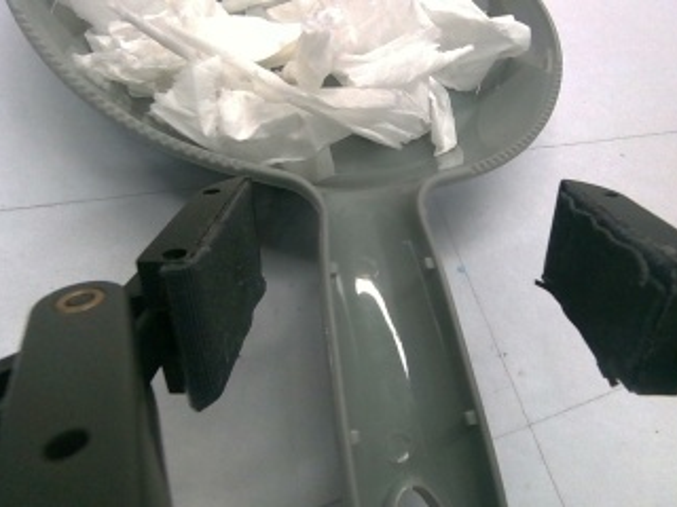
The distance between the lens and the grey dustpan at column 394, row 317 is 8.8 cm.
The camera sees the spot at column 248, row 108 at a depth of 12.1 cm.
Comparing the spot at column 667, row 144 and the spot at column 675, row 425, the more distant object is the spot at column 667, row 144.
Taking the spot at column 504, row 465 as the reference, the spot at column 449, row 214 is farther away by 3.3 cm.
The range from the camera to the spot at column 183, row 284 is 6.5 cm.
